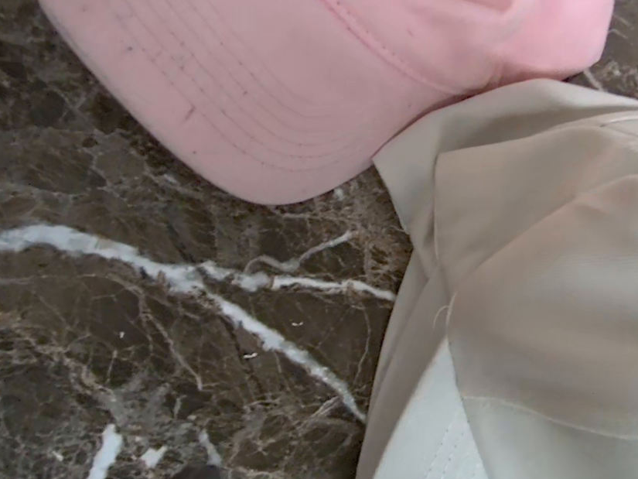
Roughly how far is the spot at (415, 74) from the spot at (80, 177) in the actual scene? Report lengths in centimetres. Format: JSON
Answer: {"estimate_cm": 12.9}
Is the spot at (80, 177) or the spot at (239, 78) the nearer one? Format: JSON
Answer: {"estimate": "spot at (239, 78)"}
Measure the spot at (359, 165) to the spot at (239, 78), straight line. Report lengths in centimetres. Format: JSON
Answer: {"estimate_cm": 6.3}
Estimate the camera's range to the spot at (176, 100). Report lengths in centimetres. Format: JSON
Answer: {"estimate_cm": 18.9}
Checking: how far is the spot at (312, 369) from my camera right now? Report lengths in centimetres. Format: JSON
Answer: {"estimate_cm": 22.2}
If I'm looking through this camera, how far away is the spot at (415, 74)? Report lengths in centimetres. Format: JSON
Answer: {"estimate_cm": 21.0}
Estimate the real-world distance between the spot at (176, 100) and the spot at (452, 213). Report lengths in centimetres. Format: JSON
Answer: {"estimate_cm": 10.5}
What depth does the camera see the spot at (359, 165) at? Report lengths in centimetres. Format: JSON
Answer: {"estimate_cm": 23.2}
